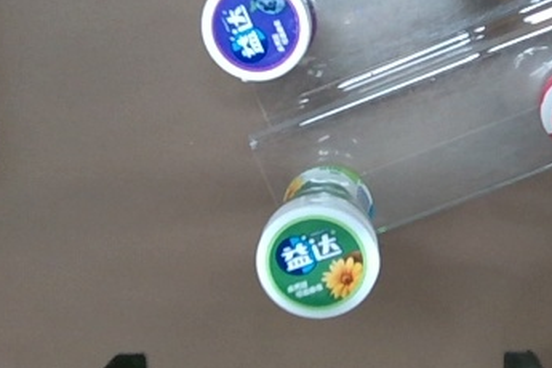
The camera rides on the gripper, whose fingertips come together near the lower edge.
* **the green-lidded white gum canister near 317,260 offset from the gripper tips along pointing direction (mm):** 118
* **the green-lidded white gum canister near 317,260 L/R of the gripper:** left
